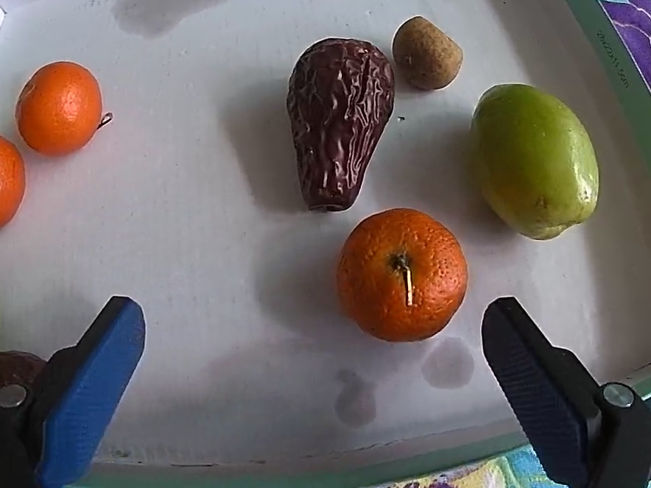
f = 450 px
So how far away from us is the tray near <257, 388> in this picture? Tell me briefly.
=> Around 0.124 m.
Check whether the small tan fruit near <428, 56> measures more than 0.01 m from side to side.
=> Yes
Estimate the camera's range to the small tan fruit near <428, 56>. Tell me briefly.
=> Around 0.148 m.
